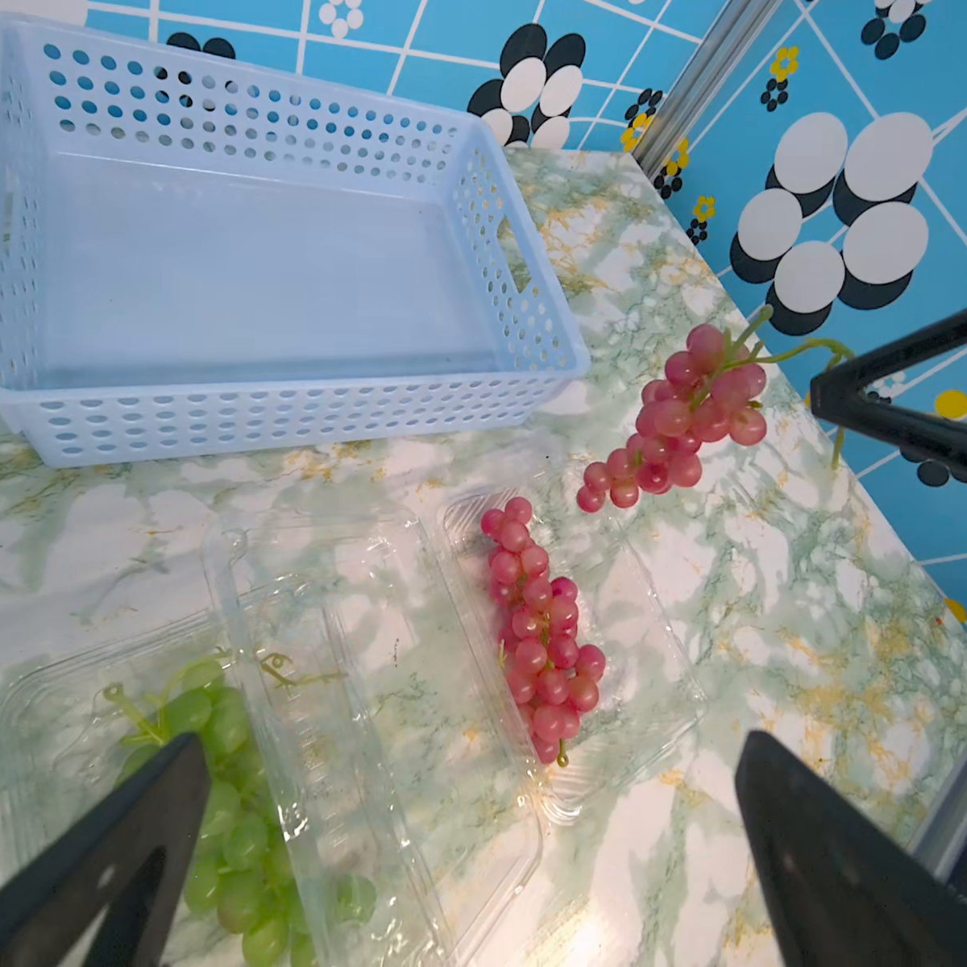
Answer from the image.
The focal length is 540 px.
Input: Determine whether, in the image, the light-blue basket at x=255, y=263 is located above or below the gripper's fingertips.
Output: above
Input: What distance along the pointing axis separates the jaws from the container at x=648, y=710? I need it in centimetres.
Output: 19.6 centimetres
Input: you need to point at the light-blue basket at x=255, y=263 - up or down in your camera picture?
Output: up
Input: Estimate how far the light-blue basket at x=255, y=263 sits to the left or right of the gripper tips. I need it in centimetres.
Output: 15.5 centimetres to the left
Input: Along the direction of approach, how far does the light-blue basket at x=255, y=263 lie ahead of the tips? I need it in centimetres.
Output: 36.5 centimetres
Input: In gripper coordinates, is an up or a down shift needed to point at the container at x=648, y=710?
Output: down
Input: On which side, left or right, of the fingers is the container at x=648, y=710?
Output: right
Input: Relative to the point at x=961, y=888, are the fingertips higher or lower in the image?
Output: higher
